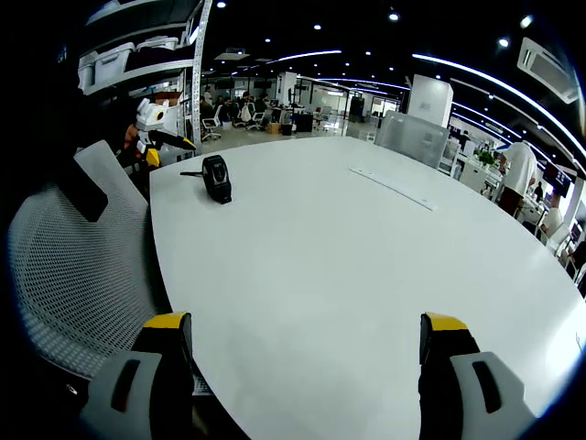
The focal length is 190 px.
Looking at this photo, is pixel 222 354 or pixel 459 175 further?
pixel 459 175

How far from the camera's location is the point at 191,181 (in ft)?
1.566

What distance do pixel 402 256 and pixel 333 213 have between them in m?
0.163

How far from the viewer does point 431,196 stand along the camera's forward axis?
0.529m

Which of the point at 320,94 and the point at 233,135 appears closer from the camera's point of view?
the point at 233,135

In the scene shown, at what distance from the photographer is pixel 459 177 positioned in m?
2.257

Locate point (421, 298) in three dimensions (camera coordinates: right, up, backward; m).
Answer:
(0.179, -0.108, -0.231)

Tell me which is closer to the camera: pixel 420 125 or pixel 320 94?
pixel 420 125

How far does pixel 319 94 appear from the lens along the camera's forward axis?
5.137 metres

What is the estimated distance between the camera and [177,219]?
33.6cm

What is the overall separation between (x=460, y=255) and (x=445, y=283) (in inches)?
4.82

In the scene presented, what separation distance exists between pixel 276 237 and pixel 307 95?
6.388m

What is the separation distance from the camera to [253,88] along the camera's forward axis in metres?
5.052

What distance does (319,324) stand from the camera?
0.665ft

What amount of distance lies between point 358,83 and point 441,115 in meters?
2.986

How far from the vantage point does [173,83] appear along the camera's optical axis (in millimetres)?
1198

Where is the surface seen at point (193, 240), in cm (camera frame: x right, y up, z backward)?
(-18.1, -2.6, -29.4)

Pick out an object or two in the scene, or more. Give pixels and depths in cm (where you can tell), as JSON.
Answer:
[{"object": "tape measure", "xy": [217, 177], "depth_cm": 37.6}, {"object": "mesh chair", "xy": [83, 266]}]
